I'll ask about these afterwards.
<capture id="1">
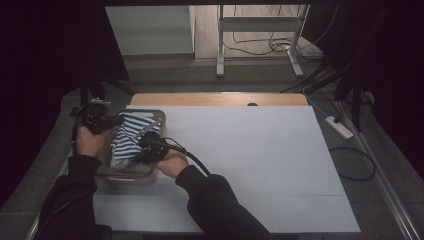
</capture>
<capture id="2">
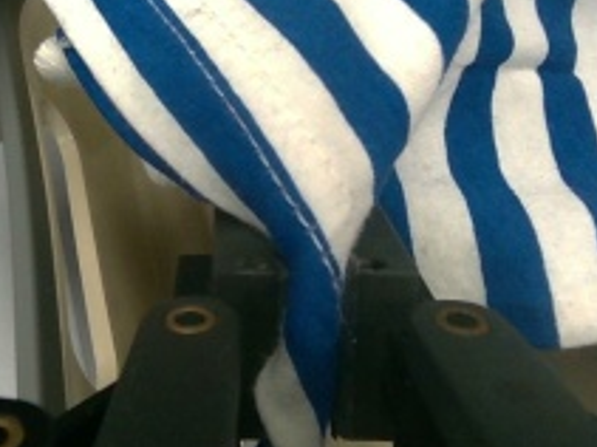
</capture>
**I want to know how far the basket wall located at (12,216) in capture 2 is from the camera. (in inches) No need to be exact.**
The camera sees the basket wall located at (12,216) in capture 2 at a depth of 5 inches.

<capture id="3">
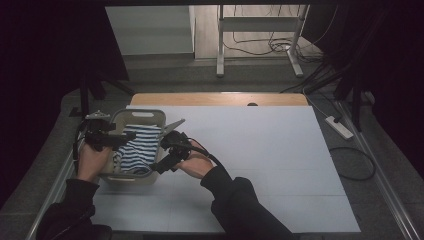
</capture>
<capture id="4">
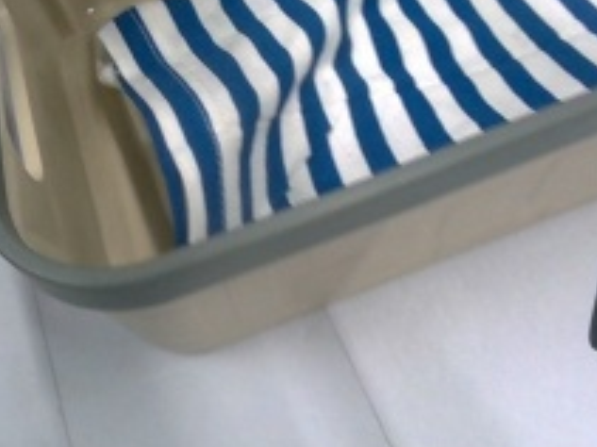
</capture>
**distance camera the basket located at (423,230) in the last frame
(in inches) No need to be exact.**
The basket located at (423,230) in the last frame sits 7 inches from the camera.

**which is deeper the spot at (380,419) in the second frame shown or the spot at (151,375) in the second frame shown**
When the spot at (380,419) in the second frame shown and the spot at (151,375) in the second frame shown are compared by camera distance, the farther is the spot at (380,419) in the second frame shown.

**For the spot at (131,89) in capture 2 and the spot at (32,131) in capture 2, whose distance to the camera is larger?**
When the spot at (131,89) in capture 2 and the spot at (32,131) in capture 2 are compared by camera distance, the farther is the spot at (32,131) in capture 2.

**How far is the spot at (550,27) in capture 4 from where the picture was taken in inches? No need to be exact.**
The camera is separated from the spot at (550,27) in capture 4 by 9 inches.

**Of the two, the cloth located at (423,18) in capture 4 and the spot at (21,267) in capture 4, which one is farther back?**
Between the spot at (21,267) in capture 4 and the cloth located at (423,18) in capture 4, the one that lies farther from the camera is the cloth located at (423,18) in capture 4.

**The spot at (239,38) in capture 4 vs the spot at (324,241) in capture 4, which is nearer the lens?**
Of the spot at (324,241) in capture 4 and the spot at (239,38) in capture 4, the one nearer the lens is the spot at (324,241) in capture 4.

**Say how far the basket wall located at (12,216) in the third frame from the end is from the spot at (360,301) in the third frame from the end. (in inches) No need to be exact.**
Going straight from the basket wall located at (12,216) in the third frame from the end to the spot at (360,301) in the third frame from the end covers 3 inches.

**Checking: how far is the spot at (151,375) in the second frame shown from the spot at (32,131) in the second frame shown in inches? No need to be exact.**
In the real scene, the spot at (151,375) in the second frame shown and the spot at (32,131) in the second frame shown are separated by 4 inches, point to point.

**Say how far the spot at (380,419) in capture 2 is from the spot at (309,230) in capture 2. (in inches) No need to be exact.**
The estimated distance from the spot at (309,230) in capture 2 to the spot at (380,419) in capture 2 is 1 inch.

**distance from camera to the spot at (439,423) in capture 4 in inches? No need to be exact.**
The spot at (439,423) in capture 4 has a depth from the camera of 8 inches.

